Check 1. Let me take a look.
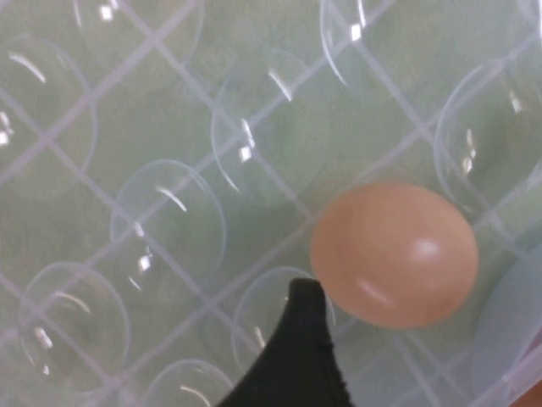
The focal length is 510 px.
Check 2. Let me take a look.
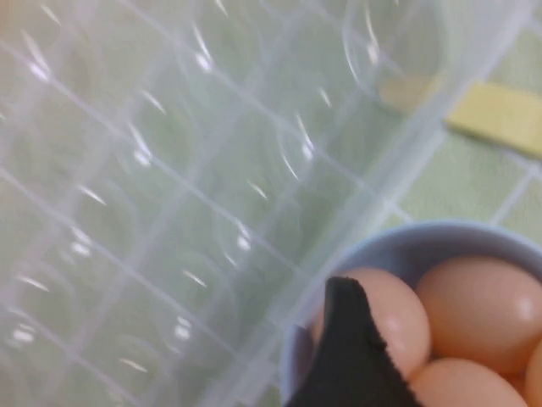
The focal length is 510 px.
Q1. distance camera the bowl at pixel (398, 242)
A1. roughly 19.5 cm

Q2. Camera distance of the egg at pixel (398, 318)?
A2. roughly 17.4 cm

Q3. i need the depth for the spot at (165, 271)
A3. roughly 24.1 cm

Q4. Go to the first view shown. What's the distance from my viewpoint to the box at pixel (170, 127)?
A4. roughly 17.4 cm

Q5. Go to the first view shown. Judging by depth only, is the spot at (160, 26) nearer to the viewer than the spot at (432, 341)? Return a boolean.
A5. true

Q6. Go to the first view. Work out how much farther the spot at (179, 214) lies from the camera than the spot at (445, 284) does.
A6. roughly 3.2 cm

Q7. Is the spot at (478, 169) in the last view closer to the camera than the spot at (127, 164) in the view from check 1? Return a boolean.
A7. false

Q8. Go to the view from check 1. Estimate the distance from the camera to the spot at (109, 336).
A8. roughly 18.9 cm

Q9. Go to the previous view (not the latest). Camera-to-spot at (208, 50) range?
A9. roughly 17.0 cm

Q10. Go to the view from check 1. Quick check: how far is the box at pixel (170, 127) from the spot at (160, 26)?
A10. roughly 3.2 cm

